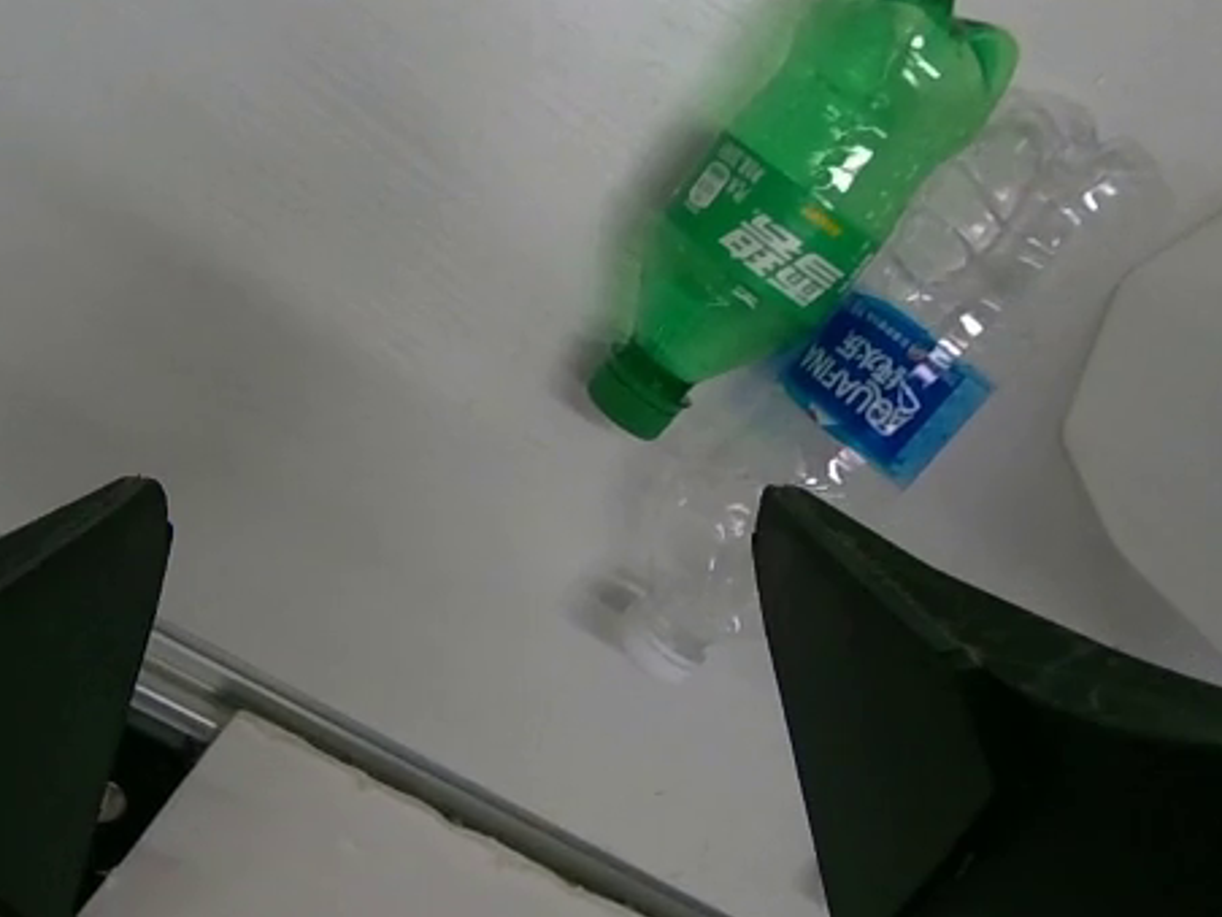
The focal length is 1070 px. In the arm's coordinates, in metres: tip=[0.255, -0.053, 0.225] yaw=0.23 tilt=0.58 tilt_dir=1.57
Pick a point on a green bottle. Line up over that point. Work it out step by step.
Green bottle: pixel (888, 79)
Spot straight below the gripper: (388, 232)
Error right in the image ≈ 0.138 m
Error up in the image ≈ 0.050 m
Image right, in the arm's axes = (cos(yaw), sin(yaw)) = (cos(0.23), sin(0.23)) = (0.974, 0.228)
Image up, in the arm's axes = (-sin(yaw), cos(yaw)) = (-0.228, 0.974)
Move = error right · image right + error up · image up = 0.138 · (0.974, 0.228) + 0.050 · (-0.228, 0.974) = (0.123, 0.080) m
New position = tip + move = (0.255, -0.053) + (0.123, 0.080) = (0.378, 0.027) m
Length of the move = √(0.123² + 0.080²) = 0.147 m
Lined up to begin with (within 0.02 m)? 0.147 ≥ 0.02, so no
